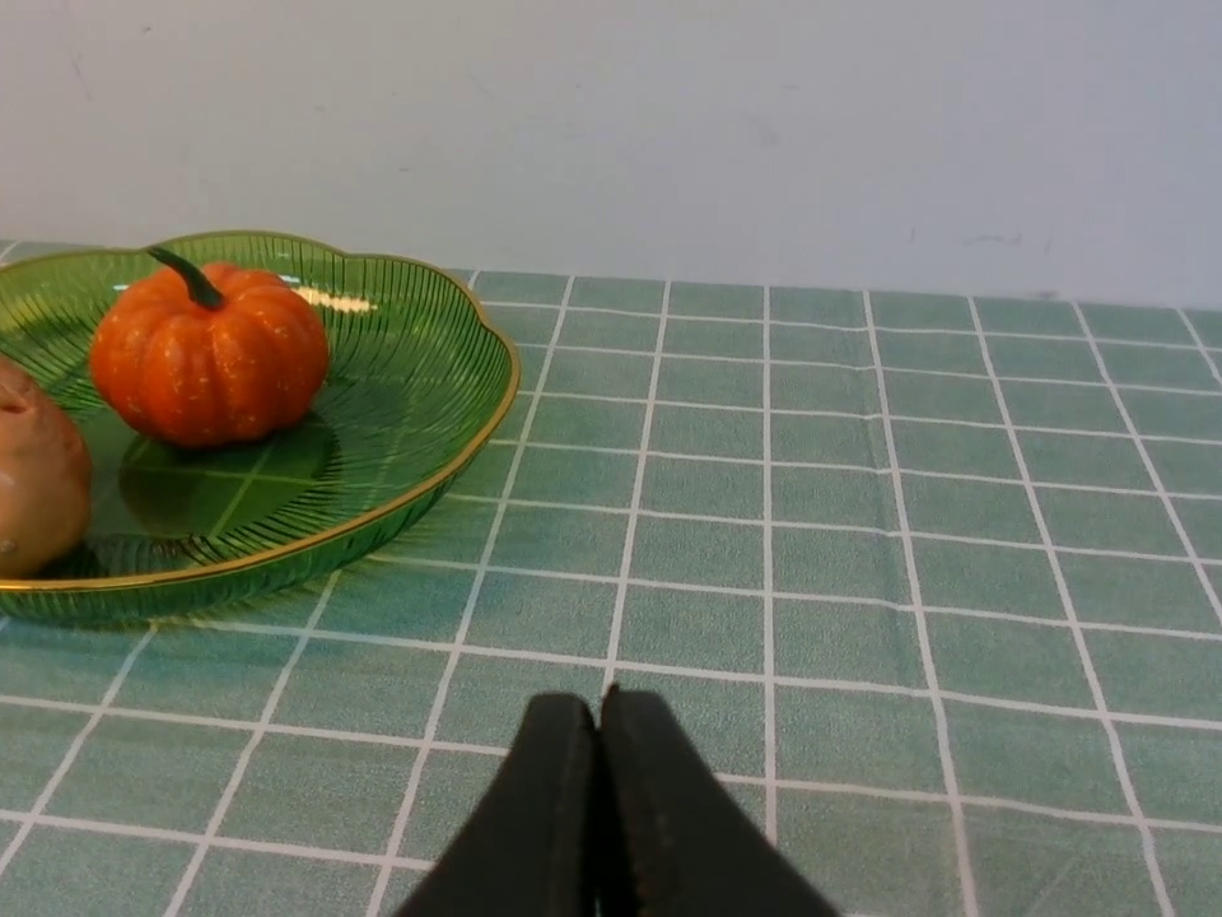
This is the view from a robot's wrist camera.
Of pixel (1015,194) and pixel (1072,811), pixel (1015,194) is higher.
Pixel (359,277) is 3.3 centimetres above the work surface.
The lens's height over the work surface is 24.3 centimetres.
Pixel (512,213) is 2.9 centimetres above the work surface.
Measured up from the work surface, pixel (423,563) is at 0.0 centimetres.
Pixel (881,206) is 4.1 centimetres above the work surface.
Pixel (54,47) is 9.9 centimetres above the work surface.
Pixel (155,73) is 8.9 centimetres above the work surface.
